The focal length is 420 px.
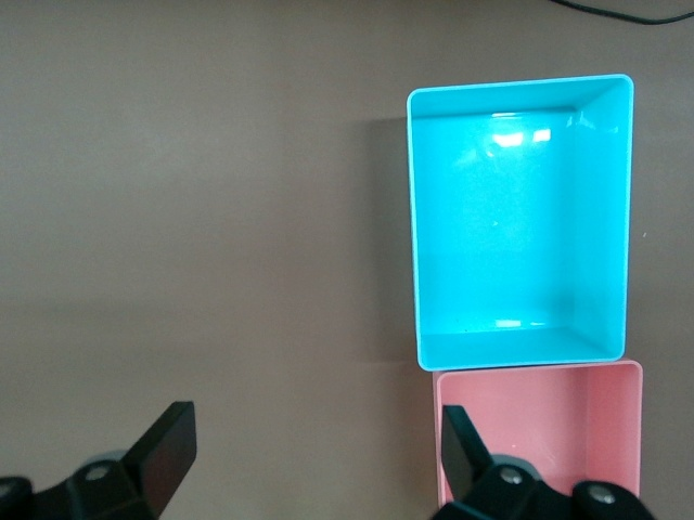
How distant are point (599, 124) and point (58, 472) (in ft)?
2.994

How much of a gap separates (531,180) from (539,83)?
0.467 feet

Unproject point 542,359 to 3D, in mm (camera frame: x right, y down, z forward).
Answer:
(231, 117, 500)

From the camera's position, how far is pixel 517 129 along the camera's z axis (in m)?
0.550

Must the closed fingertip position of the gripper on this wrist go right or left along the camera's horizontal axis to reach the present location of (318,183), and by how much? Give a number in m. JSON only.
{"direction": "left", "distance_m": 0.032}

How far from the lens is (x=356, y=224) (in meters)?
0.574

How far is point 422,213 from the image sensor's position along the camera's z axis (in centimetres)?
57.1

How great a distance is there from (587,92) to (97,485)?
574 millimetres

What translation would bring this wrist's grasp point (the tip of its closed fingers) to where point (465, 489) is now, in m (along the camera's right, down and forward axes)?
(0.043, 0.004, -0.047)

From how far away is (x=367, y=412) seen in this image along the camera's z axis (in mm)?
615

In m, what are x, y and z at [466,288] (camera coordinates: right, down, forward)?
(0.163, 0.038, 0.585)

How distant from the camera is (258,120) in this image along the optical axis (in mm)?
558

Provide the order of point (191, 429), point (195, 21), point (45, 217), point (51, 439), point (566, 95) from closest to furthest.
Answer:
point (191, 429) < point (566, 95) < point (195, 21) < point (45, 217) < point (51, 439)

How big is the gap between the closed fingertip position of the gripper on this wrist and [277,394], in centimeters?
48.1

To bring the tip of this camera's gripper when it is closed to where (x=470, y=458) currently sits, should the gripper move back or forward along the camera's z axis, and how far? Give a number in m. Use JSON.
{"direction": "back", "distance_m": 0.049}

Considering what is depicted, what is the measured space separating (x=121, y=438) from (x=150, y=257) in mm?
286

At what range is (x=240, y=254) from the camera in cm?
58.5

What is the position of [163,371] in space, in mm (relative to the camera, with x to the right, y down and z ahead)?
(-275, 161, 615)

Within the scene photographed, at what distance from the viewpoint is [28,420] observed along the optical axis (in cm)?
63.4

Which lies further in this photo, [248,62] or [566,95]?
[248,62]

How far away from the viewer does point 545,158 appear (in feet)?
1.818

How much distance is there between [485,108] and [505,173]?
90 mm

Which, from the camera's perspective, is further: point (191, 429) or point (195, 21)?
point (195, 21)

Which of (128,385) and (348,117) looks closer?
(348,117)

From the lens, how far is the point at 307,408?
24.29 inches

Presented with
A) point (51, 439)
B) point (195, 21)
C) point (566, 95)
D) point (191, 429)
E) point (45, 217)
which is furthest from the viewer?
point (51, 439)

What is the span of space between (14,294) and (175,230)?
262 mm
